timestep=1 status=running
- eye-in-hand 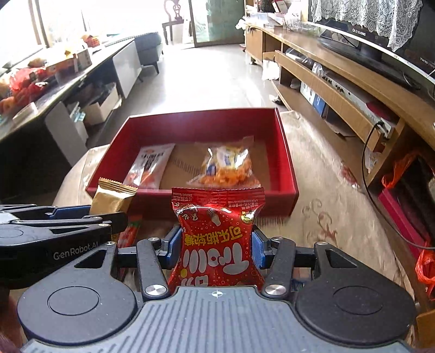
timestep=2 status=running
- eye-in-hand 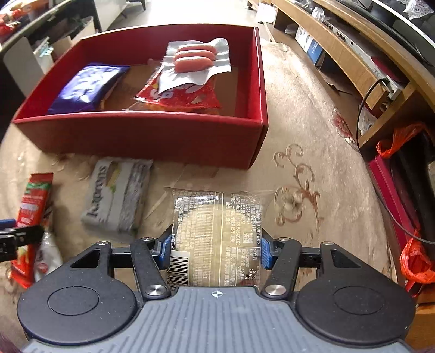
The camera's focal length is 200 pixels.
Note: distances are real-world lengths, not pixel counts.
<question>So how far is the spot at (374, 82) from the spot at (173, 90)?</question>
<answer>About 35.6 cm.</answer>
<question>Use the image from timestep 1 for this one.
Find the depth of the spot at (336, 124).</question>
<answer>Somewhere near 63.9 cm.</answer>
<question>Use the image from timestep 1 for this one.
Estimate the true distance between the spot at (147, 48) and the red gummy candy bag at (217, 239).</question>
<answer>The distance is about 171.0 cm.</answer>
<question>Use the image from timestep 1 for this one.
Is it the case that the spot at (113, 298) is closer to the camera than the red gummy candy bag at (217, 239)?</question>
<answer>yes</answer>
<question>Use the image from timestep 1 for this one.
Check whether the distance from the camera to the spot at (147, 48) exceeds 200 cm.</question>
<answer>no</answer>
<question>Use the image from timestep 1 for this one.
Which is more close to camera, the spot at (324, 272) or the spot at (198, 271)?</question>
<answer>Should be the spot at (324, 272).</answer>
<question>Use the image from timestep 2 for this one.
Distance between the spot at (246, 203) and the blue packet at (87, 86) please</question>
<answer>That's roughly 21.5 cm.</answer>
